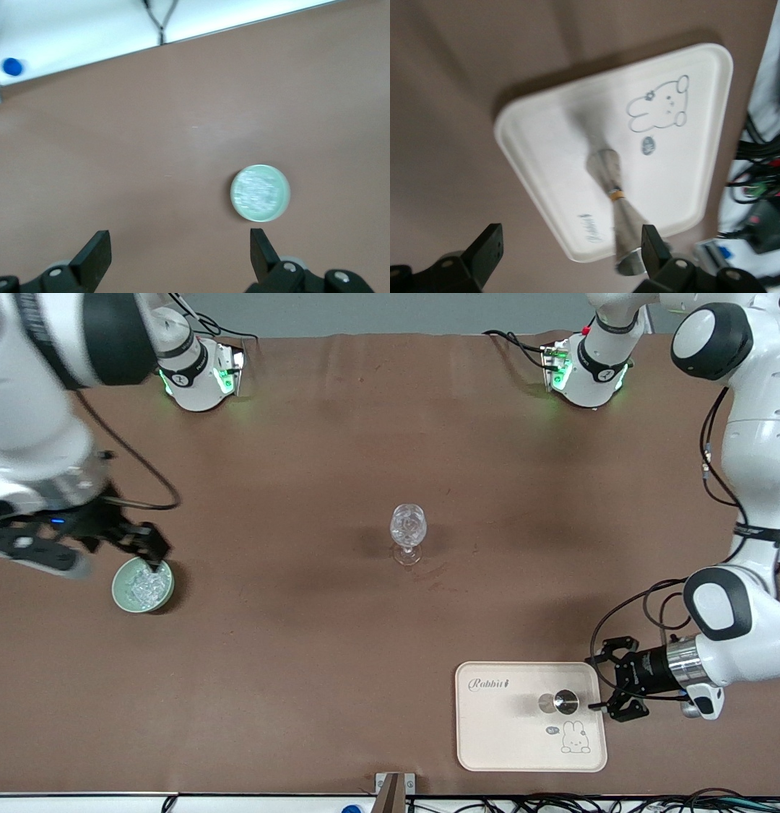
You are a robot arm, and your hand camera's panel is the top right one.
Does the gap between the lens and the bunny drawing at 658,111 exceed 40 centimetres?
No.

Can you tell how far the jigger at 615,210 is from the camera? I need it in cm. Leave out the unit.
21.1

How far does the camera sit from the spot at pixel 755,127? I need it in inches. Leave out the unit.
11.5

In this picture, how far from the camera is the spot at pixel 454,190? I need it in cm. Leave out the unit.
24.7

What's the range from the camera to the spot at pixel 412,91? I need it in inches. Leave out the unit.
6.9

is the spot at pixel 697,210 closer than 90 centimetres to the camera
Yes.

